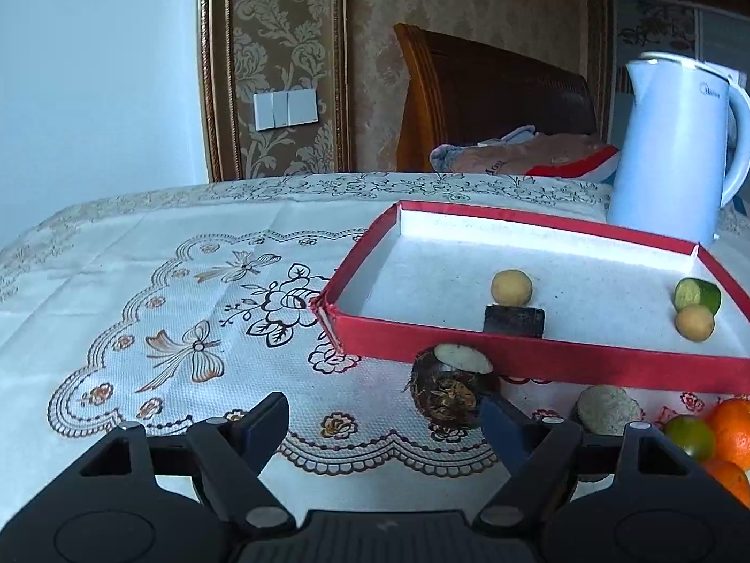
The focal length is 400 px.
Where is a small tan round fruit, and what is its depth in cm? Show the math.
Position in the image: (510, 286)
Edges: (491, 287), (532, 287)
Size in the image = 532 - 491 = 41 px
Actual size ~ 2.9 cm
Depth = focal length * actual size / size in the image = 400 * 2.9 / 41 = 28.3 cm
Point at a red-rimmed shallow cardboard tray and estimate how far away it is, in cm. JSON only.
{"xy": [411, 286], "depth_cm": 29.9}
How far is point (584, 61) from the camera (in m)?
2.15
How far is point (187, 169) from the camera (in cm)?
78.7
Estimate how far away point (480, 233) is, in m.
0.36
